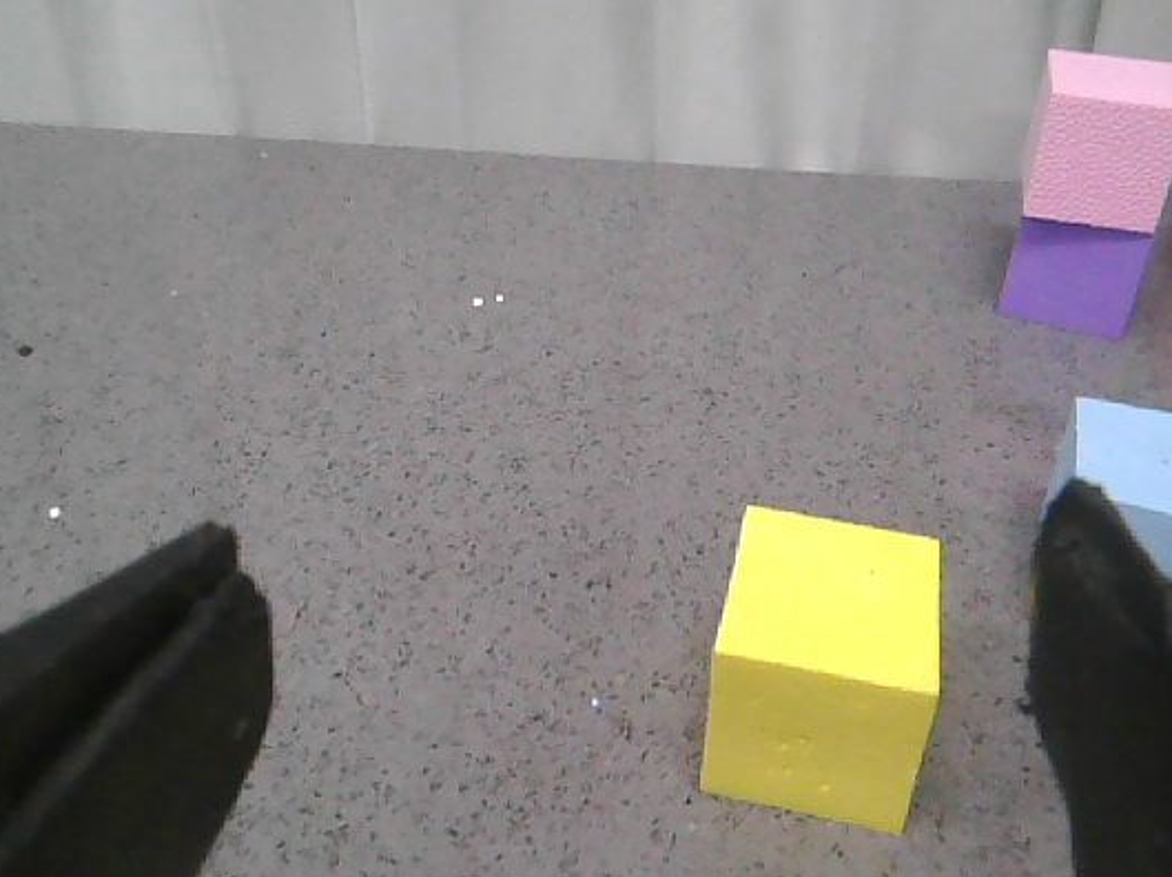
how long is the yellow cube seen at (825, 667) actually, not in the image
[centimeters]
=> Around 8.4 cm, longest side.
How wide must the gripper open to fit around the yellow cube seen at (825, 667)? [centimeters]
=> 5.9 cm wide.
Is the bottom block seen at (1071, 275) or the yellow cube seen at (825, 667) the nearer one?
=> The yellow cube, it seems.
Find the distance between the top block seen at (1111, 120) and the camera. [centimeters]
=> 48.4 cm, roughly.
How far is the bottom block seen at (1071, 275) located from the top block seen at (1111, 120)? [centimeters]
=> Around 8.2 cm, point to point.
